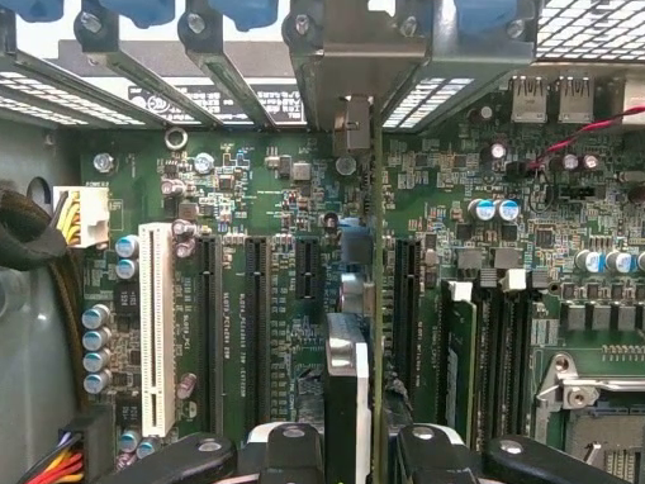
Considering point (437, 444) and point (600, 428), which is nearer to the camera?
point (437, 444)

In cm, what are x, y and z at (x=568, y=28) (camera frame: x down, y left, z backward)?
(-5.9, -6.8, -13.5)

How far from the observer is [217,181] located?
0.21 metres

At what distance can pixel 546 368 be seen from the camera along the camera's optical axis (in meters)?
0.21

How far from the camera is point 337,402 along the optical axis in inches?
5.14

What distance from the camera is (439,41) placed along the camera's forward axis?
0.312 feet

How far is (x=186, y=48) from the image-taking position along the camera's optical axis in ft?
0.32

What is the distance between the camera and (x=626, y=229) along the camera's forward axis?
0.21 metres

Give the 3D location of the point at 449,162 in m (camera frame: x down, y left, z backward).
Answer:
(-0.032, -0.052, -0.204)

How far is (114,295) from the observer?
0.679 feet

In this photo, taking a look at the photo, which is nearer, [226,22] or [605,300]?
[226,22]

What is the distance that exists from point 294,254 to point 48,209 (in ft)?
0.33

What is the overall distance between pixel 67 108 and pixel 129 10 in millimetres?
85

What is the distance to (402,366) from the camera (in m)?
0.21

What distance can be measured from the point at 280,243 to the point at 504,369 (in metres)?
0.11

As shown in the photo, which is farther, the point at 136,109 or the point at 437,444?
the point at 136,109

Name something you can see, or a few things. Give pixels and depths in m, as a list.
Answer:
- motherboard (249, 181): 0.206 m
- graphics card (347, 398): 0.130 m

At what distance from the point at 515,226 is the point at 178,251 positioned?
138 mm
